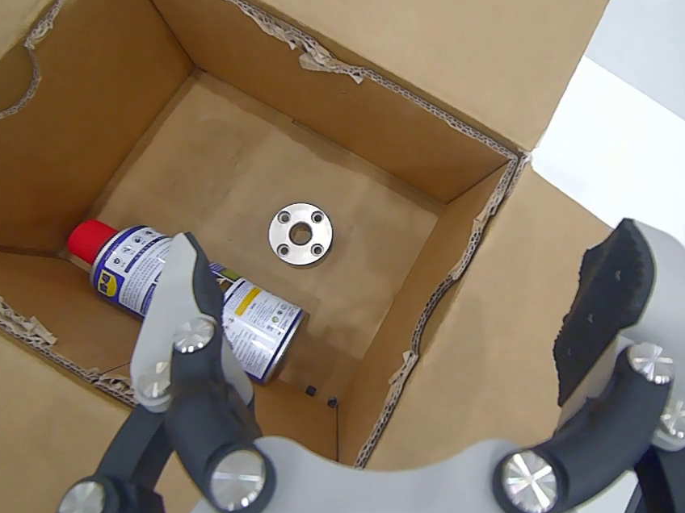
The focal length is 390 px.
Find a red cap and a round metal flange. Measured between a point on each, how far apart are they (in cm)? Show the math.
Red cap: pixel (89, 235), depth ≈ 30.2 cm
Round metal flange: pixel (301, 229), depth ≈ 36.6 cm
Difference across the image ≈ 15.4 cm
Depth difference = 36.6 − 30.2 = 6.4 cm
Total distance = √(difference across the image² + depth difference²) = √(15.4² + 6.4²) = 16.7 cm
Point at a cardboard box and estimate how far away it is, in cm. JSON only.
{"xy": [290, 18], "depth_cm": 23.9}
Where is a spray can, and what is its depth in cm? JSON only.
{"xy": [262, 323], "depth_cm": 29.7}
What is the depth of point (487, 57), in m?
0.241
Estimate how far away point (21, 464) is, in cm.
17.9
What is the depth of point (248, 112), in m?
0.384
